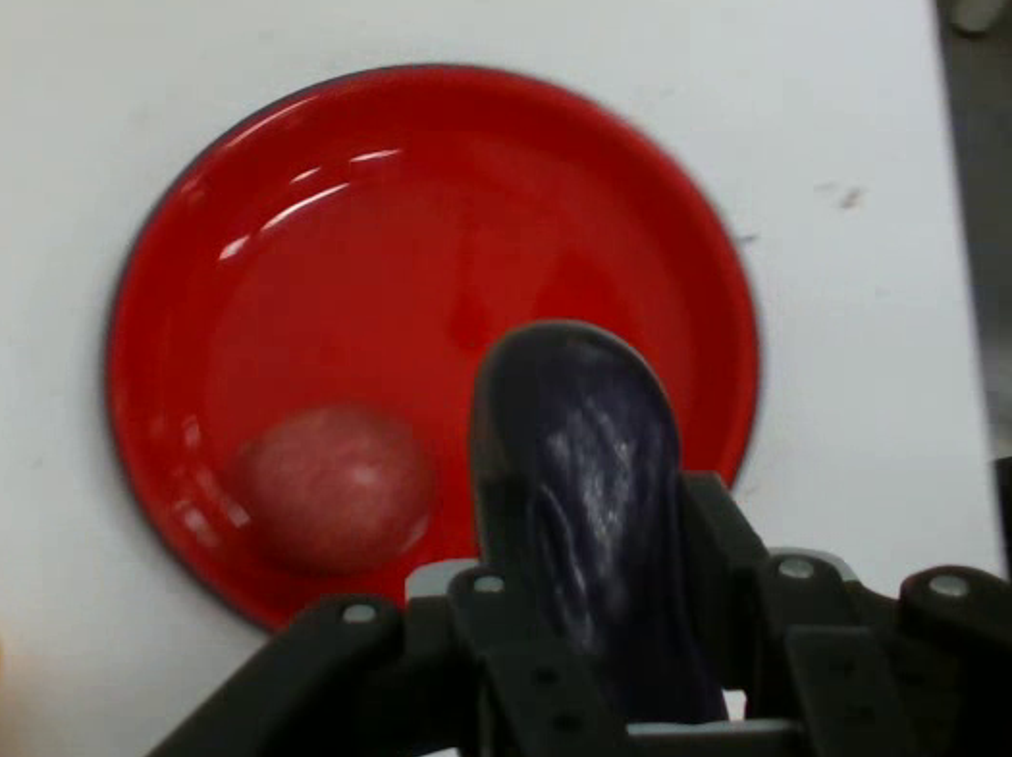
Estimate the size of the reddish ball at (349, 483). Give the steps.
True span ≈ 6.3 cm
Opposite edges: (256, 527), (422, 451)
Apparent span = sqrt((422 - 256)^2 + (527 - 451)^2) = 183 px
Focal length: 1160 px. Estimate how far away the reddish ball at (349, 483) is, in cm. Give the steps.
Depth = focal length * true span / apparent span = 1160 * 6.3 / 183 = 39.9 cm
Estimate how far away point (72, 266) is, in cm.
48.1
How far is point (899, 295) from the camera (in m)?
0.471
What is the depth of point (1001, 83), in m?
1.173
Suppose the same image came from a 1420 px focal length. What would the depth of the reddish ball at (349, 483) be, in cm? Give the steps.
Depth = focal length * true span / apparent span = 1420 * 6.3 / 183 = 48.9 cm
